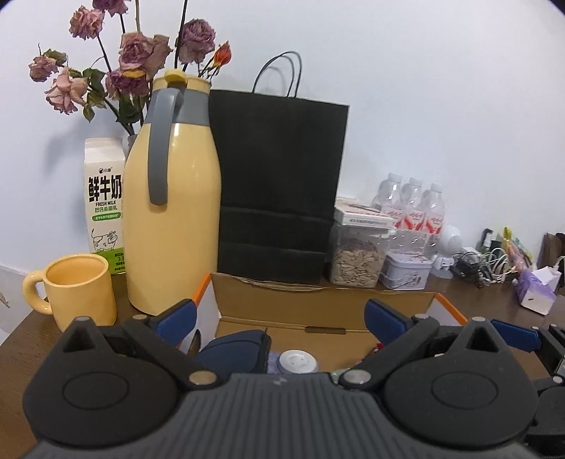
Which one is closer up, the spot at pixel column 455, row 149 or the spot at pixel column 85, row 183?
the spot at pixel column 85, row 183
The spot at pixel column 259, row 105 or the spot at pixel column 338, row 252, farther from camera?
the spot at pixel column 338, row 252
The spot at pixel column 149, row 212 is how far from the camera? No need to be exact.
approx. 11 inches
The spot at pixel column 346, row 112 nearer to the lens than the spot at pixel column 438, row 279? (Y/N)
Y
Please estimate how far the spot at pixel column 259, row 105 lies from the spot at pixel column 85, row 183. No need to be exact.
approx. 12 inches
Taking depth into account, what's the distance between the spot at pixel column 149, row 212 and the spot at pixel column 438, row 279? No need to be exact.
approx. 25 inches
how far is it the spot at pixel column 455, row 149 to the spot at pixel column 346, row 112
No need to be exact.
approx. 15 inches
